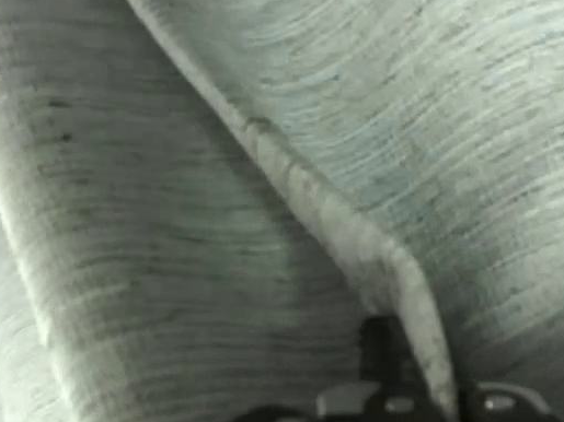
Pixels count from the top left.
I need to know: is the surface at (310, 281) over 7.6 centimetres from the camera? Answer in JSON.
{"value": true}

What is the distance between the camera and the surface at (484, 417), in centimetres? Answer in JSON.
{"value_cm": 12.4}

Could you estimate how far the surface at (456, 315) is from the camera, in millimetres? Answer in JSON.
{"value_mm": 158}

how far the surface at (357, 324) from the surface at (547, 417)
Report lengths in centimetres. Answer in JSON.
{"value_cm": 4.8}

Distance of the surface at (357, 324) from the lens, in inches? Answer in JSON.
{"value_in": 6.5}

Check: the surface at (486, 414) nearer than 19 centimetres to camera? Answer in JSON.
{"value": true}

